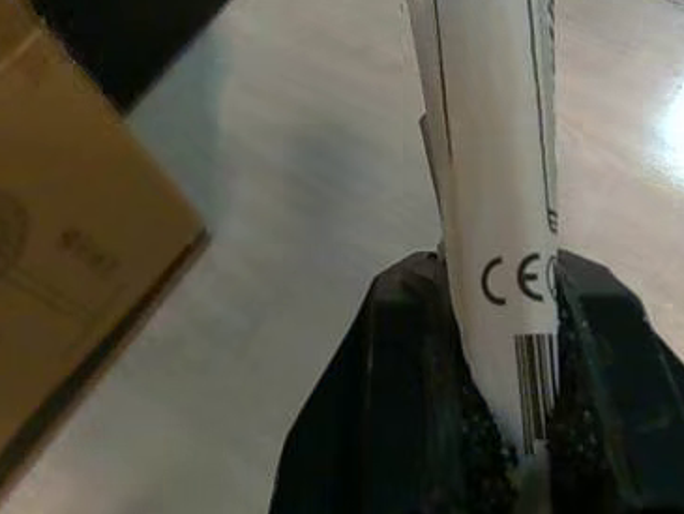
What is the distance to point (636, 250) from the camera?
647mm

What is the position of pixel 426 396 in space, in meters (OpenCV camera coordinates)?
(0.007, 0.011, 0.063)

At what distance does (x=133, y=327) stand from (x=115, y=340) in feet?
0.067

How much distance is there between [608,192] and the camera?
2.203ft

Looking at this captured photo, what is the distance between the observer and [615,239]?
654mm

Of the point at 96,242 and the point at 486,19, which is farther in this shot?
the point at 96,242

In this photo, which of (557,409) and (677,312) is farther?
(677,312)

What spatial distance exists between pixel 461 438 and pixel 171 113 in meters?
0.793

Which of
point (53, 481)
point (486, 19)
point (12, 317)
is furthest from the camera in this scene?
point (53, 481)

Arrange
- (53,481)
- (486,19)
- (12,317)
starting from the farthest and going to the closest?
1. (53,481)
2. (12,317)
3. (486,19)

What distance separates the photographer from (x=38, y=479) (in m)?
0.704

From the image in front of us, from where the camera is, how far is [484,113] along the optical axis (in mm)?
63

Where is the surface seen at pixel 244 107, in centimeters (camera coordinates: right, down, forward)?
(-10.2, -15.7, 80.2)

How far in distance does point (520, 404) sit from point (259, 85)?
0.773 m

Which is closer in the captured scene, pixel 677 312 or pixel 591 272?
pixel 591 272

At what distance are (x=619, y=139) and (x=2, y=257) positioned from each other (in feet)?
1.715

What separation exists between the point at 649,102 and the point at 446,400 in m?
0.712

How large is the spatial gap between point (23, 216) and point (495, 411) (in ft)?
1.626

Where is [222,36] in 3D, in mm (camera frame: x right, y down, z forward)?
(-131, -242, 834)

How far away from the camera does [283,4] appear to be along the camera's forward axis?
0.832 m

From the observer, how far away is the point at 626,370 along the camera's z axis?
6.4cm

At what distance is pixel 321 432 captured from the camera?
64 millimetres

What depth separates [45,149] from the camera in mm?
493
